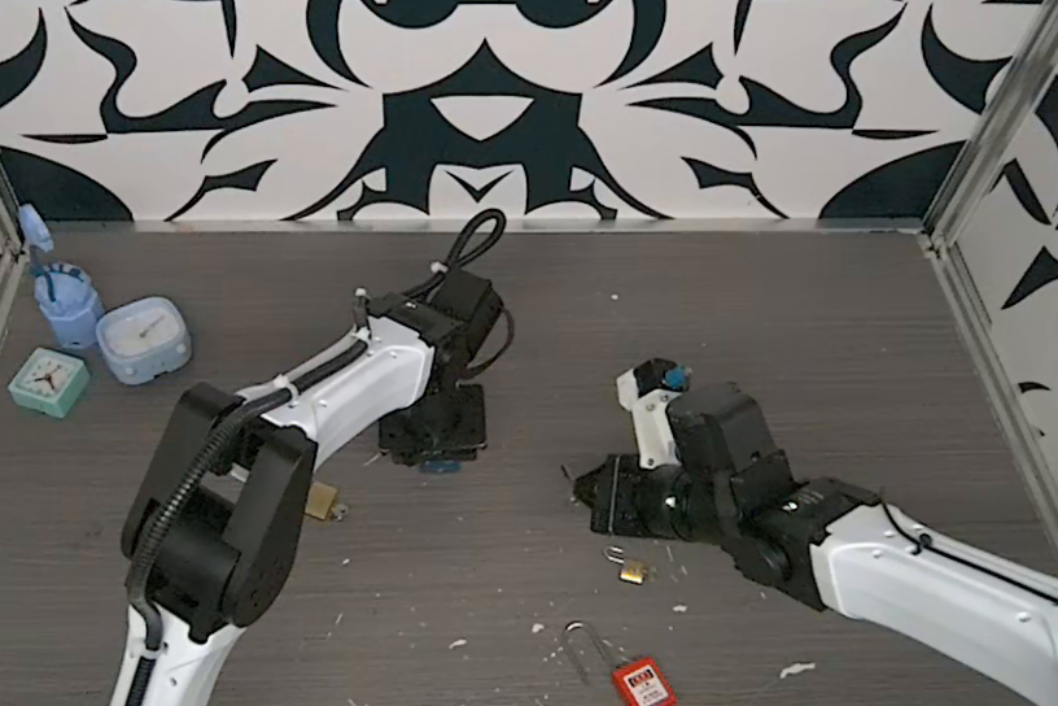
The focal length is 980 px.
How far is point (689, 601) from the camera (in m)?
0.936
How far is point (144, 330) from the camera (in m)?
1.087
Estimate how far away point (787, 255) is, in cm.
129.0
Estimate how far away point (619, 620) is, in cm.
91.6
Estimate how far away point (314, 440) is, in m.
0.591
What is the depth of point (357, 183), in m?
1.240
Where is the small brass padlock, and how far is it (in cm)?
(630, 570), 94.0 cm
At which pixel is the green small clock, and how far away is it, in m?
(46, 380), 1.060 m
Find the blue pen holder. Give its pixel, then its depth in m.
(70, 304), 1.065 m
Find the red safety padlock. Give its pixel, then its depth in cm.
(641, 683), 86.1 cm
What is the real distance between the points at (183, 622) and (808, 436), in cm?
45.1
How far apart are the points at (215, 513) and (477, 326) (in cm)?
33.6
